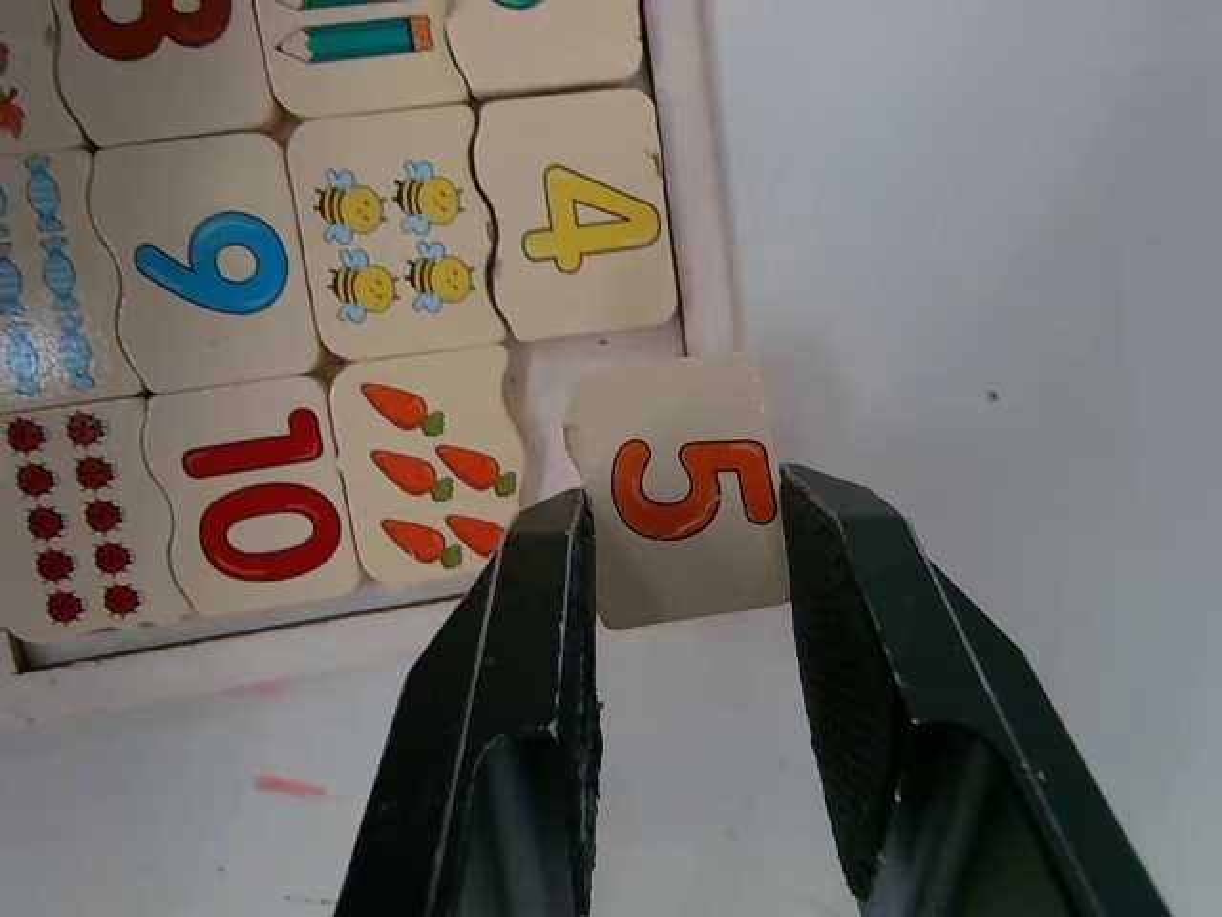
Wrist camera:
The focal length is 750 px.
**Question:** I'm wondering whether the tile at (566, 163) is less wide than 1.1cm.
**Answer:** no

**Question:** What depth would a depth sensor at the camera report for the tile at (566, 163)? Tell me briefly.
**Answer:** About 11.2cm from the camera.

